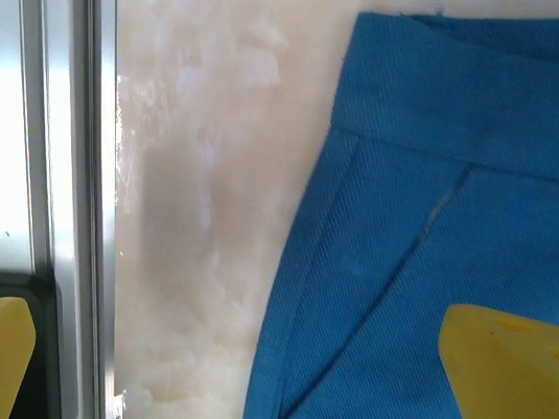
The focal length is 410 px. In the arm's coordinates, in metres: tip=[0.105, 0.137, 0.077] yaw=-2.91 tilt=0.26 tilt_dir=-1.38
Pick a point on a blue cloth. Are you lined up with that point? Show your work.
Blue cloth: at (437, 205)
Going straight down, the gripper lands at: (235, 224)
Offset right in the image: about 0.076 m
Offset up in the image: about 0.009 m
Image right, in the arm's axes = (cos(yaw), sin(yaw)) = (cos(-2.91), sin(-2.91)) = (-0.973, -0.230)
Image up, in the arm's axes = (-sin(yaw), cos(yaw)) = (0.230, -0.973)
Move = offset right * image right + offset up * image up = 0.076 * (-0.973, -0.230) + 0.009 * (0.230, -0.973) = (-0.072, -0.026) m
Target = tip + move = (0.105, 0.137) + (-0.072, -0.026) = (0.033, 0.111) m
Distance to move = sqrt((-0.072)^2 + (-0.026)^2) = 0.077 m
Lined up (within 0.02 m)? 0.077 >= 0.02, so no
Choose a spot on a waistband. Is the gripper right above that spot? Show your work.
Waistband: at (479, 92)
Going straight down, the gripper lands at: (235, 224)
Offset right in the image: about 0.087 m
Offset up in the image: about 0.051 m
Image right, in the arm's axes = (cos(yaw), sin(yaw)) = (cos(-2.91), sin(-2.91)) = (-0.973, -0.230)
Image up, in the arm's axes = (-sin(yaw), cos(yaw)) = (0.230, -0.973)
Move = offset right * image right + offset up * image up = 0.087 * (-0.973, -0.230) + 0.051 * (0.230, -0.973) = (-0.073, -0.070) m
Target = tip + move = (0.105, 0.137) + (-0.073, -0.070) = (0.032, 0.067) m
Distance to move = sqrt((-0.073)^2 + (-0.070)^2) = 0.101 m
Lined up (within 0.02 m)? 0.101 >= 0.02, so no
